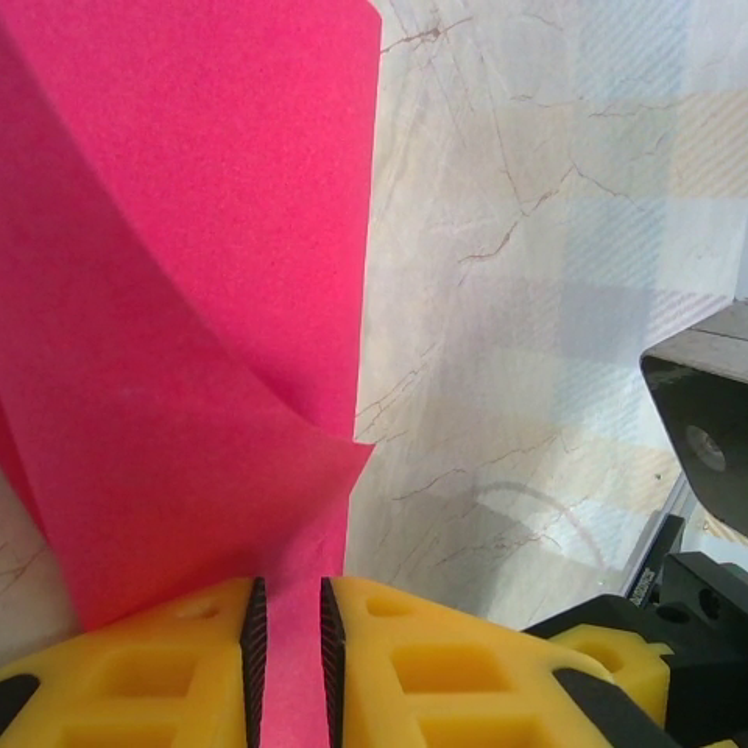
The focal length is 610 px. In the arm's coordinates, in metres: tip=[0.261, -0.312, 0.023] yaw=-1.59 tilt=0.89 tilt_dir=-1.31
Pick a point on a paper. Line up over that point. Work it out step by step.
Paper: at (103, 195)
Spot straight below the gripper: (269, 596)
Offset right in the picture ≈ -0.025 m
Offset up in the picture ≈ 0.060 m
Picture right, in the arm's axes = (cos(yaw), sin(yaw)) = (cos(-1.59), sin(-1.59)) = (-0.019, -1.000)
Picture up, in the arm's axes = (-sin(yaw), cos(yaw)) = (1.000, -0.019)
Move = offset right × picture right + offset up × picture up = -0.025 × (-0.019, -1.000) + 0.060 × (1.000, -0.019) = (0.060, 0.024) m
Goal = tip + move = (0.261, -0.312) + (0.060, 0.024) = (0.321, -0.288) m
Length of the move = √(0.060² + 0.024²) = 0.065 m
Lined up before the move (within 0.02 m)? 0.065 ≥ 0.02, so no
